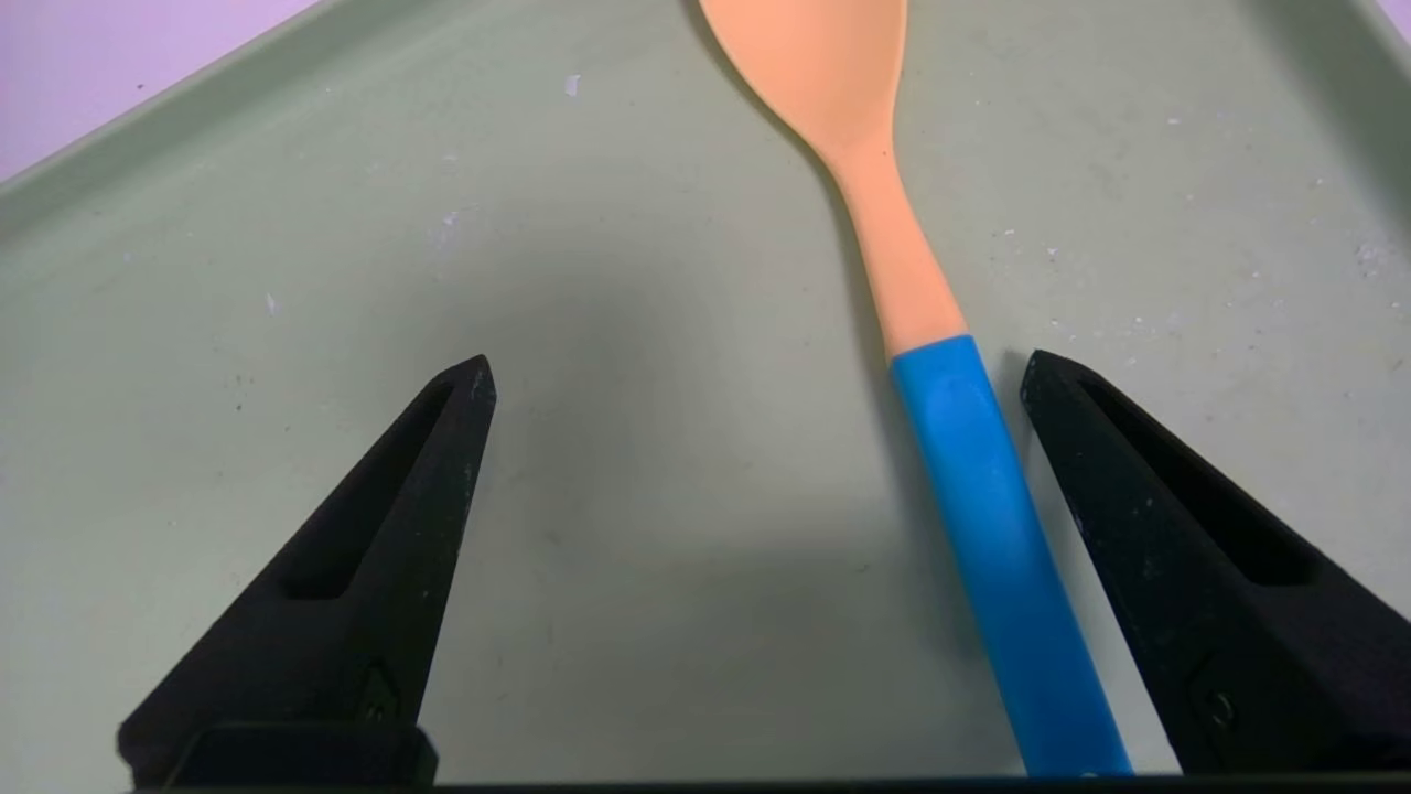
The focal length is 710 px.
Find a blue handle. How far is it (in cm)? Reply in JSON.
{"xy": [1055, 704], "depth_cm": 10.5}
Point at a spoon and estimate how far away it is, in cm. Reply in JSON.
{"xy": [810, 47], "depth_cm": 13.9}
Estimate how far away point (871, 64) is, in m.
0.14
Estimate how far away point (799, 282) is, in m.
0.14
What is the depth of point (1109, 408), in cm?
10.2
